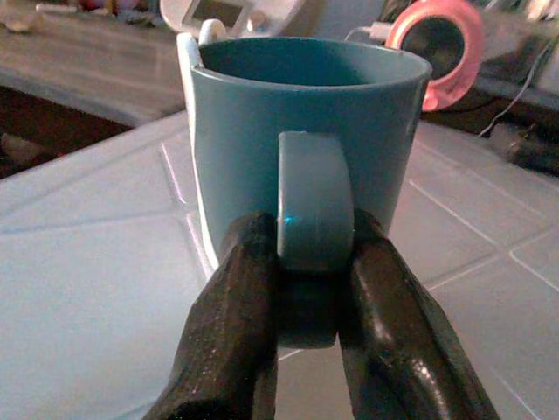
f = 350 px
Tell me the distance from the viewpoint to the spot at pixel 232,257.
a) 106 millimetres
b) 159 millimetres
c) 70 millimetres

c

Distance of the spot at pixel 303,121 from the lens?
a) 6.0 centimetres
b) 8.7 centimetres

b

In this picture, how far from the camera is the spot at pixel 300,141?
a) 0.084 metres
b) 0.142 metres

a

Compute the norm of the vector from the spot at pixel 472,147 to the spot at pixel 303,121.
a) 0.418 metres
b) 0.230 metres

a

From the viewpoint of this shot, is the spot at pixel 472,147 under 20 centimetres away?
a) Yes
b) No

b

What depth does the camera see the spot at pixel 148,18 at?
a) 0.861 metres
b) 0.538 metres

a

